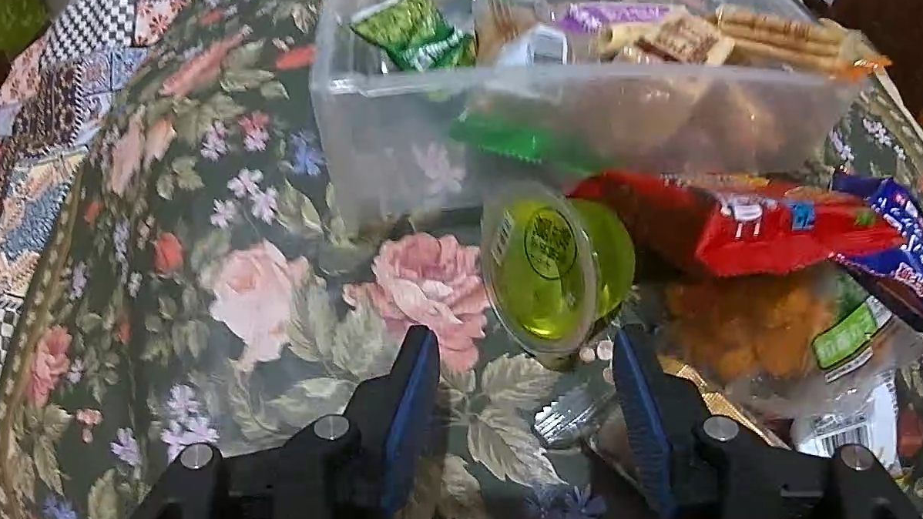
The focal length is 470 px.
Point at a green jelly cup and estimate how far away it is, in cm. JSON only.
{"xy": [557, 279], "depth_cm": 14.4}
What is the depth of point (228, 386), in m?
0.137
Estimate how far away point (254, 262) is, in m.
0.167
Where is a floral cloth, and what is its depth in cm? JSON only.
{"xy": [166, 152], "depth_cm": 18.7}
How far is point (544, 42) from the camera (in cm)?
17.8
